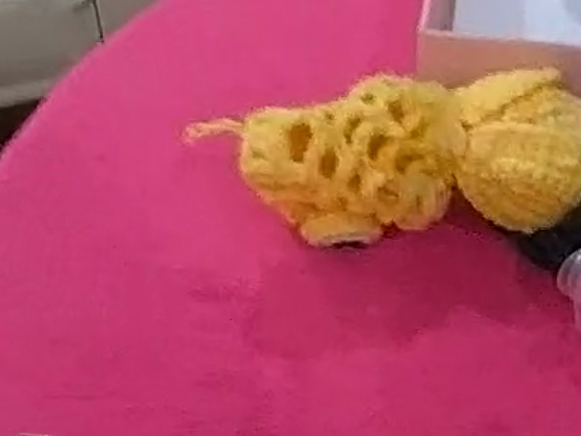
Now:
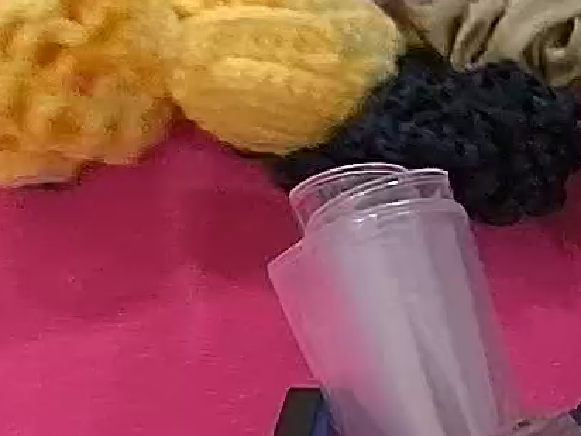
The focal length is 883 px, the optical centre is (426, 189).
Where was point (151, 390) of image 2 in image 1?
[438, 383]
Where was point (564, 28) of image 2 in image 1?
out of view
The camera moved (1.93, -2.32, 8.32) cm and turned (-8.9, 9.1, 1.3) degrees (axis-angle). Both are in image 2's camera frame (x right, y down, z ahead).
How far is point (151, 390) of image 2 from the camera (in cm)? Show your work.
In image 1: (438, 383)
Lens distortion: too large to triangulate
Depth ~ 16.6 cm
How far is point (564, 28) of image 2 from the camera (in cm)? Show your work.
In image 1: out of view, so can't triangulate
Depth ~ 20.5 cm
